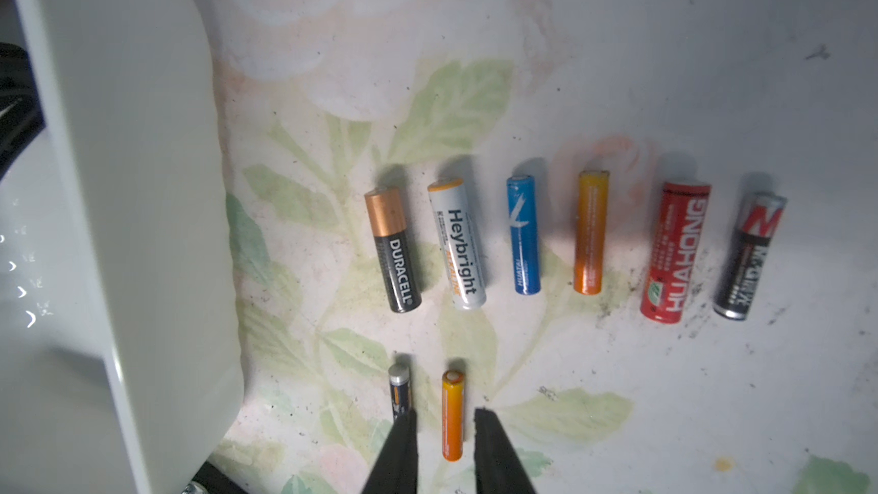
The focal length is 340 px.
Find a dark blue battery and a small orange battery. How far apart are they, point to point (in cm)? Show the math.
Dark blue battery: at (400, 385), depth ≈ 16.0 cm
Small orange battery: at (452, 389), depth ≈ 15.6 cm
Difference in the image plane ≈ 2.4 cm
Depth difference = 16.0 − 15.6 = 0.4 cm
Distance = √(difference in the image plane² + depth difference²) = √(2.4² + 0.4²) = 2.4 cm
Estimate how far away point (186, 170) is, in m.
0.127
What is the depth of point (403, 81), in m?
0.129
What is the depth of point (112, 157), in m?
0.097
